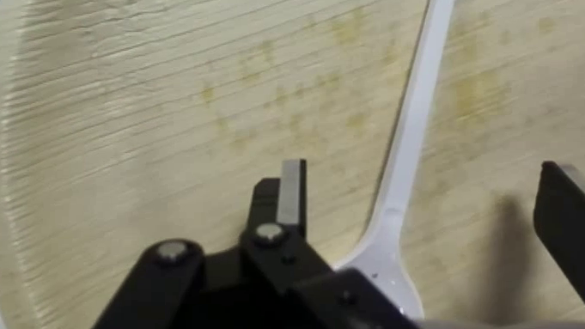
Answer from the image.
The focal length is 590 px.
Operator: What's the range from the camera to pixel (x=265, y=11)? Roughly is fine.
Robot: 18 centimetres
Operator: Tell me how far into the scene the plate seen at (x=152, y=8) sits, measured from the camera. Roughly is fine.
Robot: 17 centimetres
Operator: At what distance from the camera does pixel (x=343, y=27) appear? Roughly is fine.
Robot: 18 centimetres
